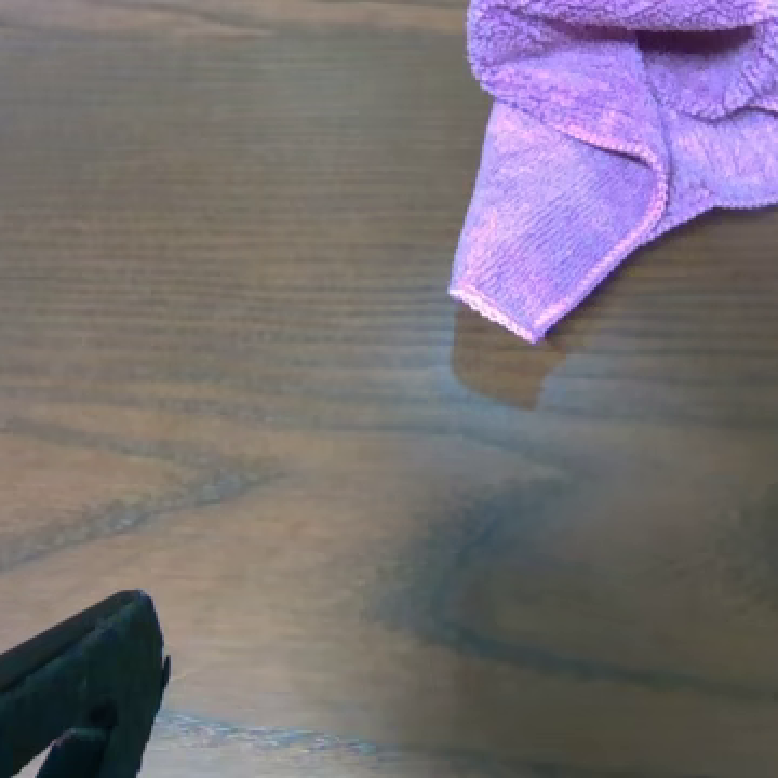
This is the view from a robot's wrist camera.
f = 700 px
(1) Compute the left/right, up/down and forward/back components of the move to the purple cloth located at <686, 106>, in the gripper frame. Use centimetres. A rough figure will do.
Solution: 6 centimetres to the right, 6 centimetres up, 18 centimetres forward.
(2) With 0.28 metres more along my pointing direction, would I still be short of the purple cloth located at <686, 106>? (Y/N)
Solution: N.
